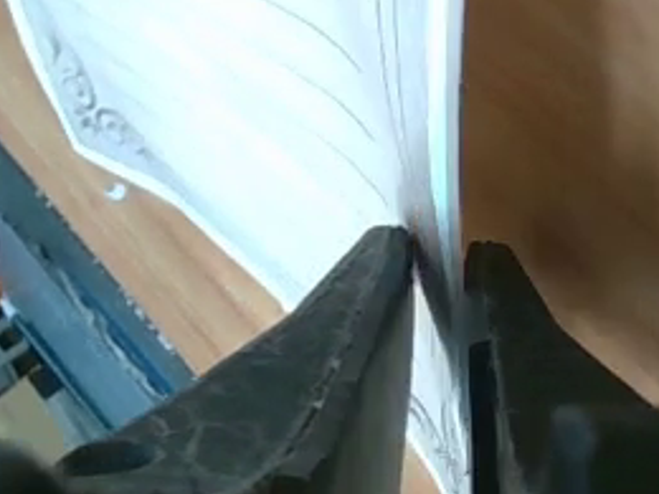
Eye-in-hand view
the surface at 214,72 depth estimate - 8.1 inches
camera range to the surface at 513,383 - 3.6 inches
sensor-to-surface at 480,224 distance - 6.1 inches
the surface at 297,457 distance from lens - 3.1 inches
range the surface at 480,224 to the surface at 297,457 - 3.2 inches
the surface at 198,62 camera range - 8.3 inches
